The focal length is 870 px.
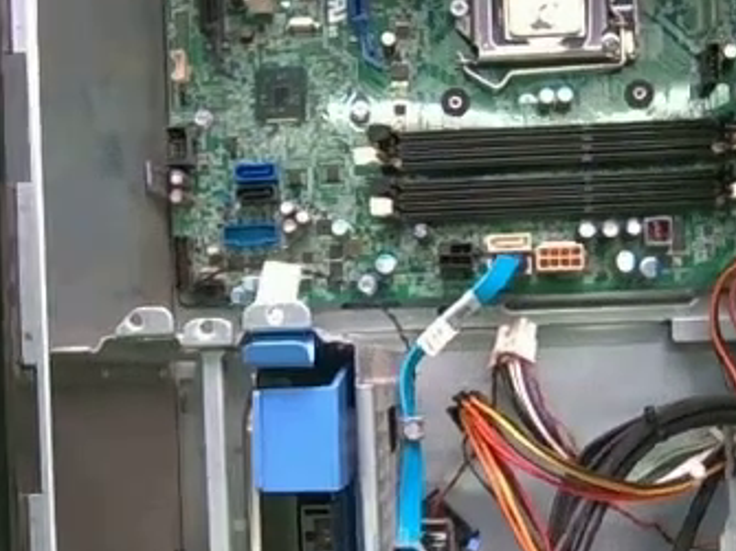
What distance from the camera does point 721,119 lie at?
1.145 ft

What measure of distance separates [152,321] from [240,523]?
5.9cm

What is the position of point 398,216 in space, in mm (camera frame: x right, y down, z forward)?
(13, -24, 368)

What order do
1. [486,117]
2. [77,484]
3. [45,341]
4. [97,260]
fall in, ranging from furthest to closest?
[486,117], [97,260], [77,484], [45,341]

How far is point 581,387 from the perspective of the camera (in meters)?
0.369

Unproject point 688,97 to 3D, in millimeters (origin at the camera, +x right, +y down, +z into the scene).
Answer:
(135, -75, 364)

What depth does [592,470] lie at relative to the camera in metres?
0.291

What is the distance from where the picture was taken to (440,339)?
0.317m

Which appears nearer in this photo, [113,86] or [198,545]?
[113,86]

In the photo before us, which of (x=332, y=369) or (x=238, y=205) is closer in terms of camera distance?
(x=332, y=369)

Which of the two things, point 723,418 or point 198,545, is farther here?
point 198,545

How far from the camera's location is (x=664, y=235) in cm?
35.4

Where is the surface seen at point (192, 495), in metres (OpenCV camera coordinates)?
(-0.078, 0.098, 0.388)

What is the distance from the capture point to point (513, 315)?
37.3 centimetres

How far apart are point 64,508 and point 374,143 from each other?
183 millimetres

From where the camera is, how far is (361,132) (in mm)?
381

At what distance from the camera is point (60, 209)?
0.298 meters

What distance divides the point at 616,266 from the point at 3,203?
235mm

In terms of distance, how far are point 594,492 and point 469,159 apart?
150 mm

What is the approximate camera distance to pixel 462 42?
381mm

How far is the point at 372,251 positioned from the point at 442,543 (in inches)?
4.95

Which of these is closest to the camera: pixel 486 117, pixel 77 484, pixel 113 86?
pixel 77 484

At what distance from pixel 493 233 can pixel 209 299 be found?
0.125 m
